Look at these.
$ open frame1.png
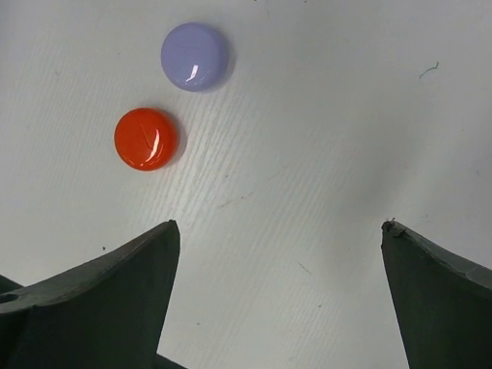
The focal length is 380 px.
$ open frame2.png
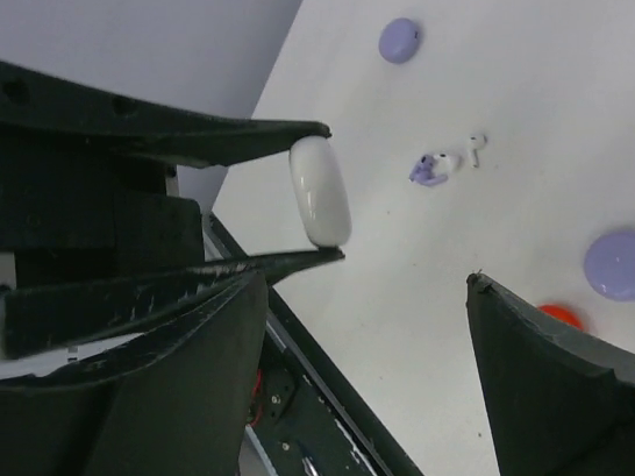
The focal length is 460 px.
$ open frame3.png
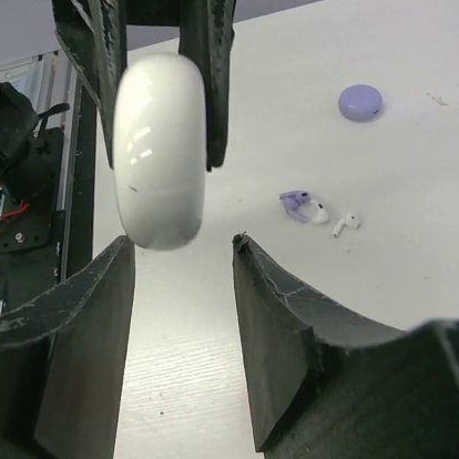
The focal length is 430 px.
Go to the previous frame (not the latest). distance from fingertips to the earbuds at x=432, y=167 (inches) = 12.6
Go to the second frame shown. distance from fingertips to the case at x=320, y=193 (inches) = 1.8
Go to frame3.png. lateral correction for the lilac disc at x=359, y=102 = right
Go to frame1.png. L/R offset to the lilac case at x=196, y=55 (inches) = 2.5 left
